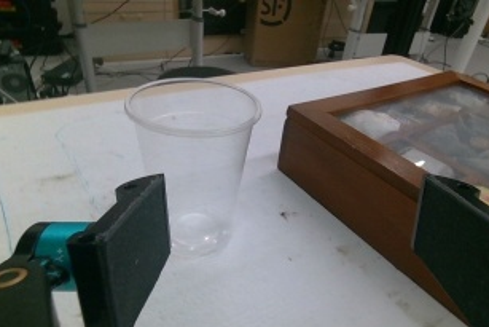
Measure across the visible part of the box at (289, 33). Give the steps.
Real span ≈ 58.3 cm
Opposite edges: (246, 33), (319, 33)
Span in pixels = 319 - 246 = 73 px
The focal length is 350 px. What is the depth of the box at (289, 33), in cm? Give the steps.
Distance = focal length * real span / span in pixels = 350 * 58.3 / 73 = 279.5 cm
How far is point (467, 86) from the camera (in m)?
0.394
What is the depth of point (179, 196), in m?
0.183
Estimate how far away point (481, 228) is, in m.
0.077
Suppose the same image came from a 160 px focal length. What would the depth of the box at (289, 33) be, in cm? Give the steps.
Distance = focal length * real span / span in pixels = 160 * 58.3 / 73 = 127.8 cm
